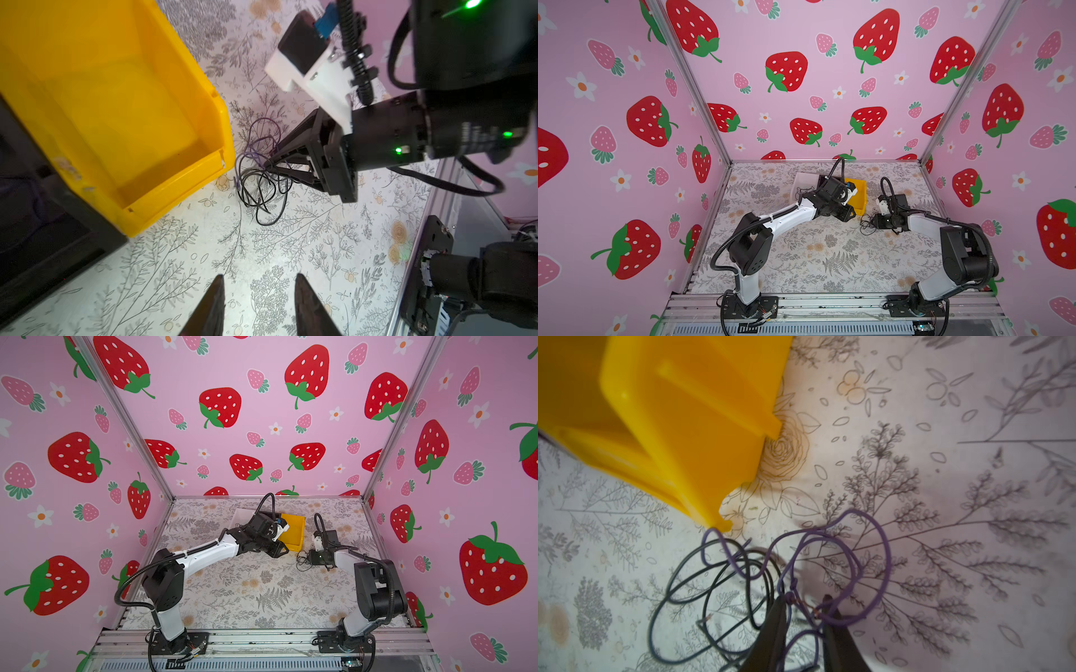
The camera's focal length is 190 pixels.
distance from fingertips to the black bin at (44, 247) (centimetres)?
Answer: 19.6 cm
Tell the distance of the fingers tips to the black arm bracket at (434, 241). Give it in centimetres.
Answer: 40.5 cm
